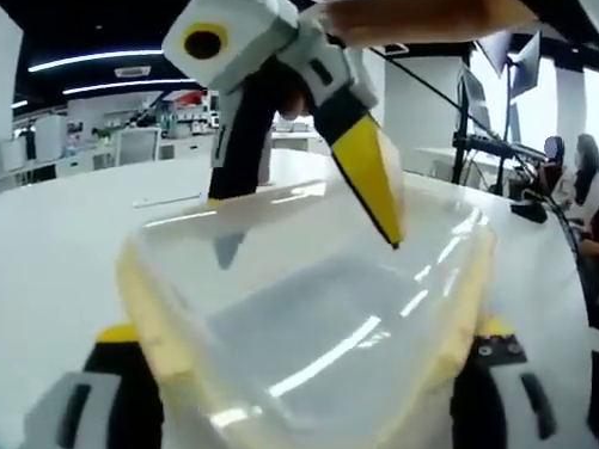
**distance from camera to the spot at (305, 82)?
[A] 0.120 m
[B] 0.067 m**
[A] 0.120 m

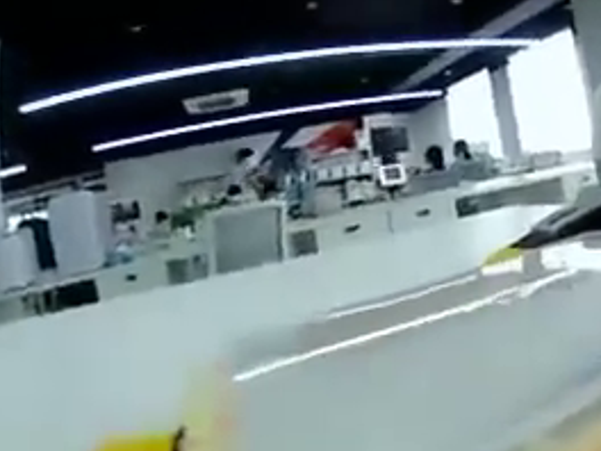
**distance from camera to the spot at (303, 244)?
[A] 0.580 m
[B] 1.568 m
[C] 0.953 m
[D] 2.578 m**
[D] 2.578 m

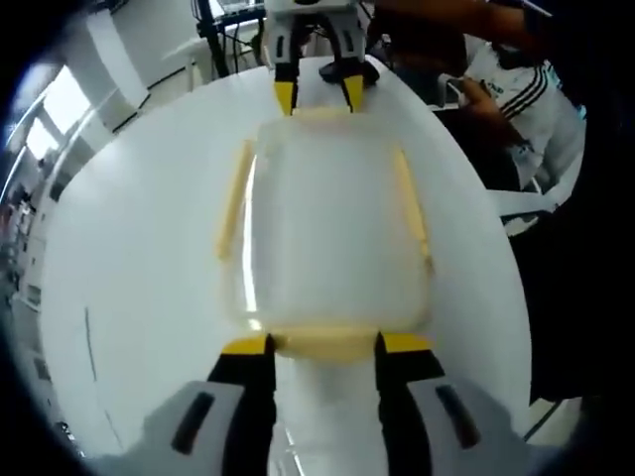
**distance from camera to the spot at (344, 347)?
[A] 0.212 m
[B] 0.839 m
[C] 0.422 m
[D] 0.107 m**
[D] 0.107 m

